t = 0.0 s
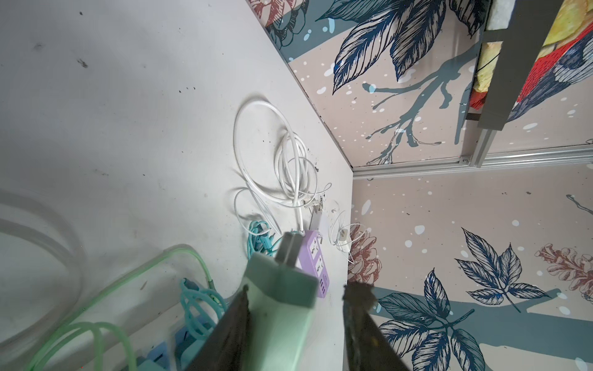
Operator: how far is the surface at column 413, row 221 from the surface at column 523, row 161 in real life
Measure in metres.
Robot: 0.364
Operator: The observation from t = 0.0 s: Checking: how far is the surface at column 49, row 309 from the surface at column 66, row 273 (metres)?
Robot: 0.023
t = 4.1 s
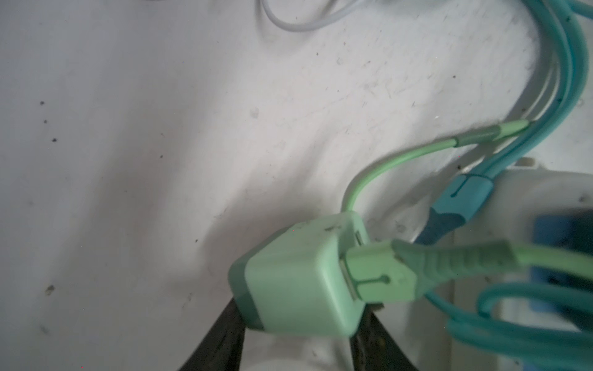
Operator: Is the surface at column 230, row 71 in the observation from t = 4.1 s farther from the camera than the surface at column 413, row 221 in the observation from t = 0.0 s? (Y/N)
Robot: N
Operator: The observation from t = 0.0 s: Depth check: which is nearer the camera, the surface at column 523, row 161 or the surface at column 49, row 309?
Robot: surface at column 49, row 309
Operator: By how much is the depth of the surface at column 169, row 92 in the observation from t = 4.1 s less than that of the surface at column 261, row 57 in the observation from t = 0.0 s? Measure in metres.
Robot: 0.267
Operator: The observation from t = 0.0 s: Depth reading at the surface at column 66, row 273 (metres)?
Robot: 0.159
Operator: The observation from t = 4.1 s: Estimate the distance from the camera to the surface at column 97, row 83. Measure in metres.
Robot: 0.122
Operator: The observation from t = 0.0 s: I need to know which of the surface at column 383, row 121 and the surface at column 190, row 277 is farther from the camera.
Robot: surface at column 383, row 121
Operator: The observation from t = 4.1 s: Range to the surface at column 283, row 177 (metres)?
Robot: 0.112
